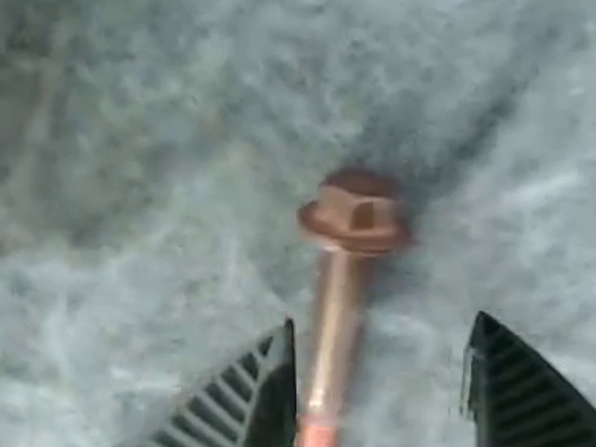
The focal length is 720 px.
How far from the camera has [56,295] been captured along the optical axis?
15.8 centimetres

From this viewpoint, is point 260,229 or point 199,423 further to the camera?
point 260,229

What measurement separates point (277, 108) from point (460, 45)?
0.117ft

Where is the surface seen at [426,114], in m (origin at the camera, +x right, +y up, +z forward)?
(0.024, 0.020, 0.133)

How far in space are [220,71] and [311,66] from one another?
0.017 meters

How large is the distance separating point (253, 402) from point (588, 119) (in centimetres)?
7.8

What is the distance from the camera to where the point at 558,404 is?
100 mm

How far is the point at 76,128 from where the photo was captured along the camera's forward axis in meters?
0.148

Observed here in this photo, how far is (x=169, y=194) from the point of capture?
148 millimetres

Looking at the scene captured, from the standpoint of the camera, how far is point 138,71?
0.467ft

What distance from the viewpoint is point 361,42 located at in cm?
13.2

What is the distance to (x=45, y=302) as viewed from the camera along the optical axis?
0.159 m

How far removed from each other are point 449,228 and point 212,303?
0.052 metres

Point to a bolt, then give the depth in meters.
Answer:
[335, 324], 0.140 meters

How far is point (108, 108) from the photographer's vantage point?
0.145m

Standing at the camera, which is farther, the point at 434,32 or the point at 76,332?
the point at 76,332

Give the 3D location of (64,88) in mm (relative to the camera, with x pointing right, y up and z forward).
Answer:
(-44, 26, 146)
